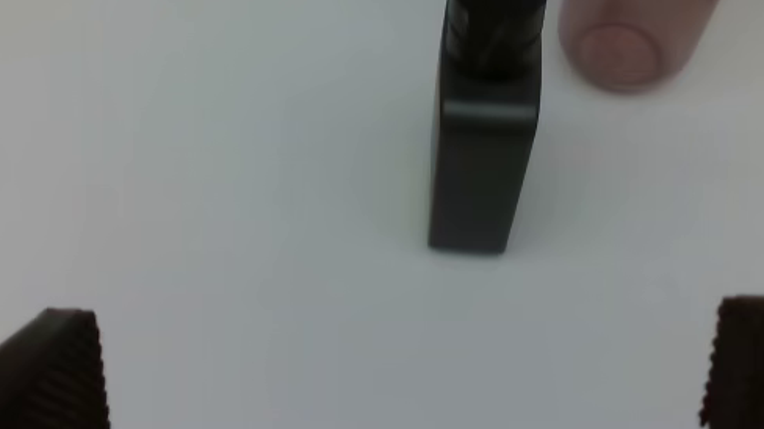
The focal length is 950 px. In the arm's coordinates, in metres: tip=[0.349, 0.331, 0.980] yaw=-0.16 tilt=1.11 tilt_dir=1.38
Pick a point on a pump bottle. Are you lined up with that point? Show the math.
Pump bottle: pixel (486, 127)
Going straight down, the gripper lands: below the image
Offset right in the image ≈ 0.041 m
Offset up in the image ≈ 0.140 m
Image right, in the arm's axes = (cos(yaw), sin(yaw)) = (cos(-0.16), sin(-0.16)) = (0.987, -0.159)
Image up, in the arm's axes = (-sin(yaw), cos(yaw)) = (0.159, 0.987)
Move = offset right × image right + offset up × image up = 0.041 × (0.987, -0.159) + 0.140 × (0.159, 0.987) = (0.063, 0.132) m
Target = tip + move = (0.349, 0.331) + (0.063, 0.132) = (0.412, 0.463) m
Length of the move = √(0.063² + 0.132²) = 0.146 m
Lined up (within 0.02 m)? 0.146 ≥ 0.02, so no
